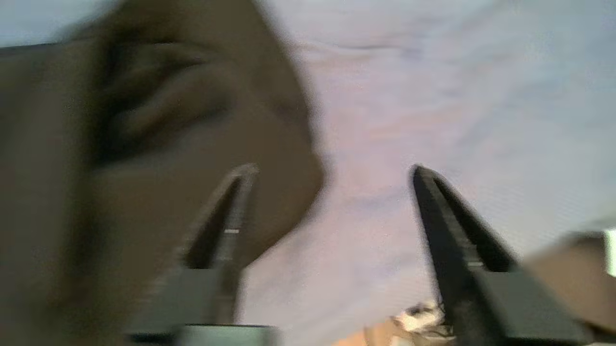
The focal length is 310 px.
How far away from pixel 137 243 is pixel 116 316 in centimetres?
5.8

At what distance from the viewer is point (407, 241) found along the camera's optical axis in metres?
0.332

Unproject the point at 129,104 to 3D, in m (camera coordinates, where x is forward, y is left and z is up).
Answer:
(0.257, 0.151, 0.058)

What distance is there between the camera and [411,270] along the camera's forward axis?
331mm

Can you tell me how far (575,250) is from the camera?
0.392m

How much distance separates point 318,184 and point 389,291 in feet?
0.458

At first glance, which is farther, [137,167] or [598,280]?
[598,280]

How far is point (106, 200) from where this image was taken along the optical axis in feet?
0.775

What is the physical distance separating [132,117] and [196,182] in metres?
0.075

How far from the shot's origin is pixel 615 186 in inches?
15.38

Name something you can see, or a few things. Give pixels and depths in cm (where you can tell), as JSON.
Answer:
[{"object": "garment", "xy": [159, 144], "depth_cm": 25.7}, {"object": "duvet", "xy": [432, 95]}]

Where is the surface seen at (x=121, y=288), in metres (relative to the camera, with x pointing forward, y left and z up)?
(0.239, 0.147, -0.090)

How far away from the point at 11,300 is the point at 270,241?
0.191 m

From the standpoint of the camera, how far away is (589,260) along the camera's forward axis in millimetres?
399

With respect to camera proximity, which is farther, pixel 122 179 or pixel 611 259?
pixel 611 259

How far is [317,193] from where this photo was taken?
1.022 feet

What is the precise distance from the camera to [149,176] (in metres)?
0.243
